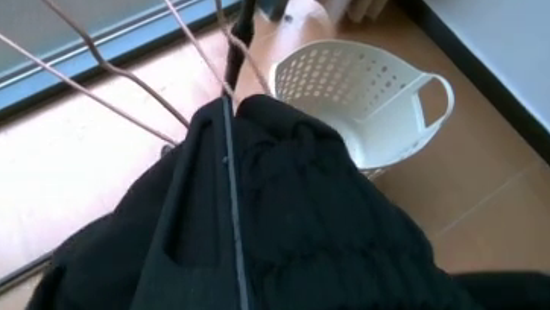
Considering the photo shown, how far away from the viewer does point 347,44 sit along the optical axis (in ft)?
4.323

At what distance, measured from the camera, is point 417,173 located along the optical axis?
157.2 cm

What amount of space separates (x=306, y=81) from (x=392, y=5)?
1.983 feet

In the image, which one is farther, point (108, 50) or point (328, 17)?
point (328, 17)

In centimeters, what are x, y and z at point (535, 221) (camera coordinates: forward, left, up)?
(159.9, -76.6, -19.4)

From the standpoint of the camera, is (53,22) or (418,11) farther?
(418,11)

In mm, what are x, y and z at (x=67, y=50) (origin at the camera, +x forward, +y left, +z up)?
(1358, 600, 303)

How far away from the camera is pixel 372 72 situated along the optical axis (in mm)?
1389

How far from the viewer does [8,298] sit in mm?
1145

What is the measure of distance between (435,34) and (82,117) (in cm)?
120.1

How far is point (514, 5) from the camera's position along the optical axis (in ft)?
4.963

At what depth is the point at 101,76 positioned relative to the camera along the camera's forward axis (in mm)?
1423

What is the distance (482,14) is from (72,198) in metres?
1.338

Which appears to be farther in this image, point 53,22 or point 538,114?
point 538,114

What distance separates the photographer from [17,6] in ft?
3.684

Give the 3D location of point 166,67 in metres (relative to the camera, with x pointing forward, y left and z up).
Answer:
(1.498, 0.338, 0.272)

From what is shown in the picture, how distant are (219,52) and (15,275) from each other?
0.878 metres

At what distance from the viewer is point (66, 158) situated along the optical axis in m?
1.310

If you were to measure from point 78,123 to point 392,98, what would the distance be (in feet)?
2.882

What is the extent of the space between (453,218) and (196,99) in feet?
2.733

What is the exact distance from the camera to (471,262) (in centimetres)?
149.7
